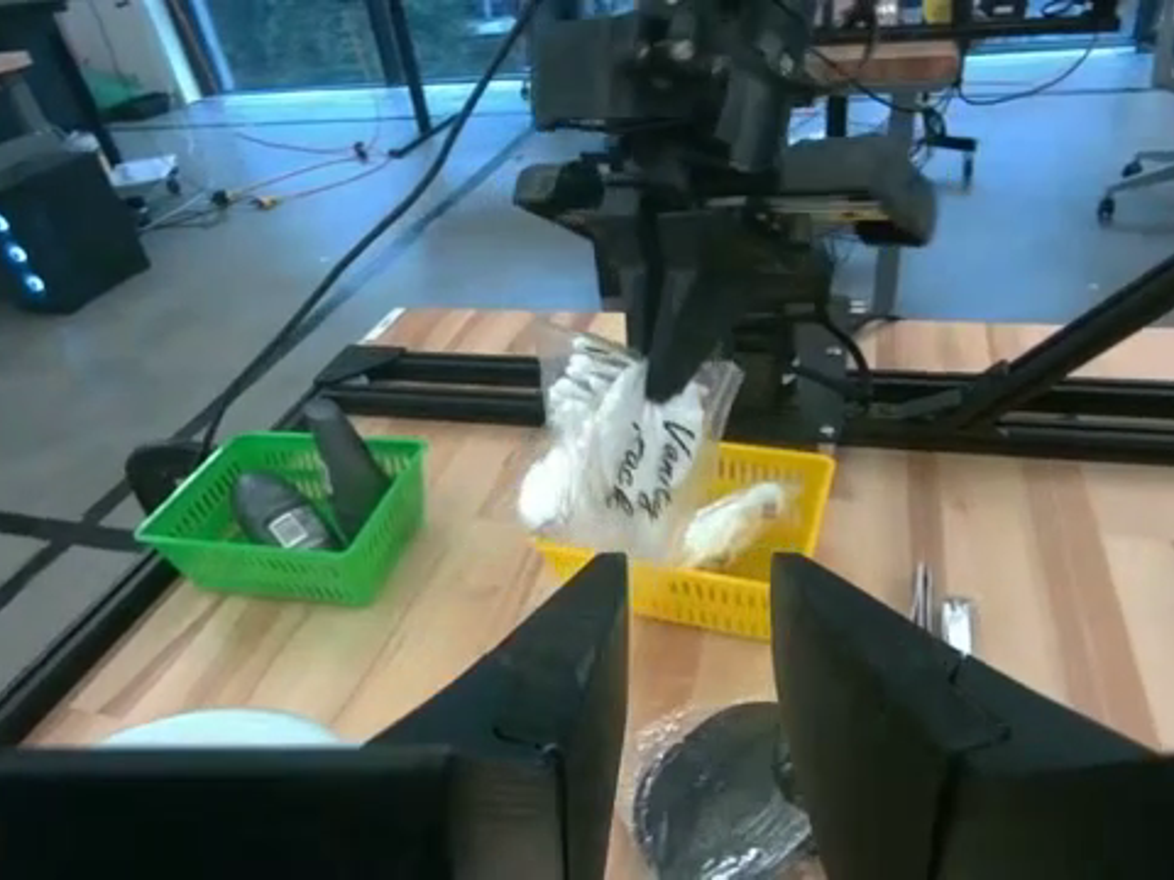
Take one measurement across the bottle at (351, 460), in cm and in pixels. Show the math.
Real size ≈ 7.2 cm
Edge pixels: (334, 404), (368, 516)
Size in the image = √((368 - 334)² + (516 - 404)²) = 117 px
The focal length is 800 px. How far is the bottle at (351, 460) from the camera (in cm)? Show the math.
Depth = focal length × real size / size in the image = 800 × 7.2 / 117 = 49.2 cm
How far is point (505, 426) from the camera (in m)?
0.64
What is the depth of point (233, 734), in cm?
16.7
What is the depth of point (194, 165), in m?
4.32
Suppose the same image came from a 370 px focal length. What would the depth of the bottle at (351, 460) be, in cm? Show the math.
Depth = focal length × real size / size in the image = 370 × 7.2 / 117 = 22.8 cm
